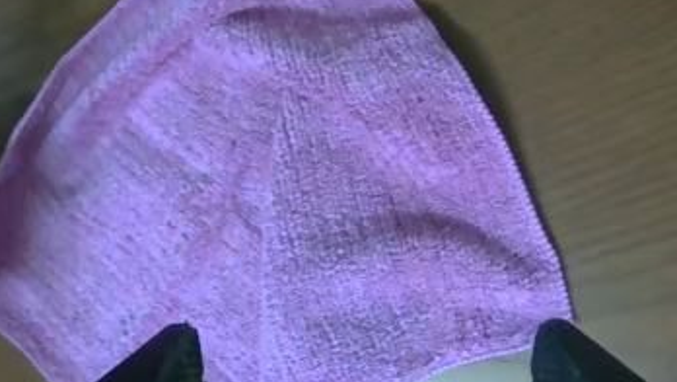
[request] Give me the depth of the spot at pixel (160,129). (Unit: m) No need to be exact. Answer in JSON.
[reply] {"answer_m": 0.32}
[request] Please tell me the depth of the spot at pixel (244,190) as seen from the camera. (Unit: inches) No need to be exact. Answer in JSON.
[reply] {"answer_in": 12}
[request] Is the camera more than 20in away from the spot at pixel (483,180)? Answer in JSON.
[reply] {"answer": false}
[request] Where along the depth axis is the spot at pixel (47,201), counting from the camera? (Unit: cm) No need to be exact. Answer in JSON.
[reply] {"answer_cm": 35}
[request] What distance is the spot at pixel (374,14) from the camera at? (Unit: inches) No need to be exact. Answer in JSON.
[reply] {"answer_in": 11}
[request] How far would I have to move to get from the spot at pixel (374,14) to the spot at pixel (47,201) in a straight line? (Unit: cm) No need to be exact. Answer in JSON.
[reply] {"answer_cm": 20}
